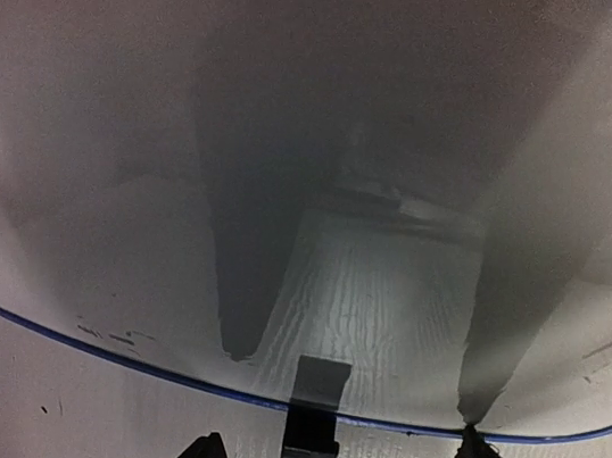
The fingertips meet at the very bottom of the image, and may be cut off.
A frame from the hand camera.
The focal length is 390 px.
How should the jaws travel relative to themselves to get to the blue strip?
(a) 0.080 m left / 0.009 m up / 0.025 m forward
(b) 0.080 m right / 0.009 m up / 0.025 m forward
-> a
